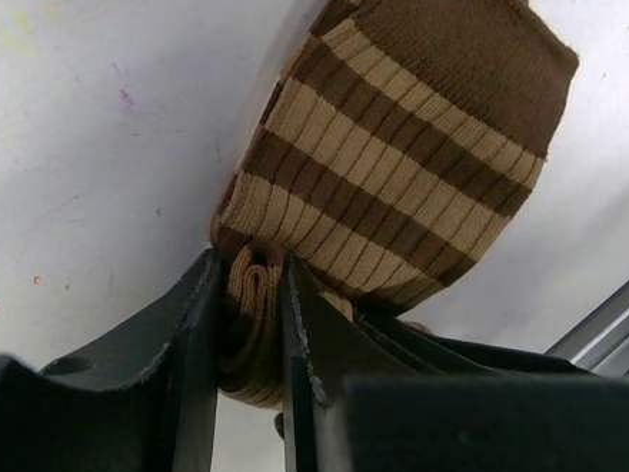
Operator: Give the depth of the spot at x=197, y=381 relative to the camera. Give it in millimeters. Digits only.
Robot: 88
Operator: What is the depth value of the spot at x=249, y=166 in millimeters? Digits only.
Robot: 137
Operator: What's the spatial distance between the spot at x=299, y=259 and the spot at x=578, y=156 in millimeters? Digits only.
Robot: 135
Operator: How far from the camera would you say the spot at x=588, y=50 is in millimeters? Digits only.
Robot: 202
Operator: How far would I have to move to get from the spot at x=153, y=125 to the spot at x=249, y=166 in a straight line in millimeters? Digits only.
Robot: 25
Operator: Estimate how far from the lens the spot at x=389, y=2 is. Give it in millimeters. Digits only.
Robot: 133
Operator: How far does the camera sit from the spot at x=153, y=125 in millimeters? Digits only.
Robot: 131
